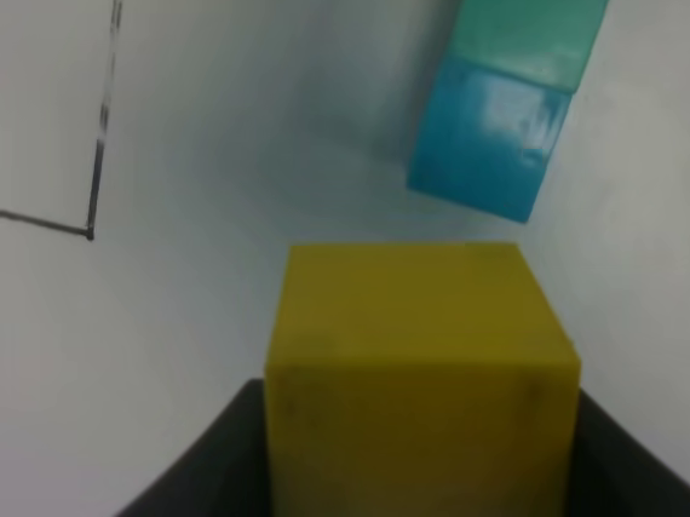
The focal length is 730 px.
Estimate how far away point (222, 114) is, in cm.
26.8
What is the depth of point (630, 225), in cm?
27.0
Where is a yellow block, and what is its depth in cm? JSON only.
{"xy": [424, 366], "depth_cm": 9.9}
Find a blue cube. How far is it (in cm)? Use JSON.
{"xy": [490, 128], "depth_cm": 22.8}
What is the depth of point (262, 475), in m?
0.103
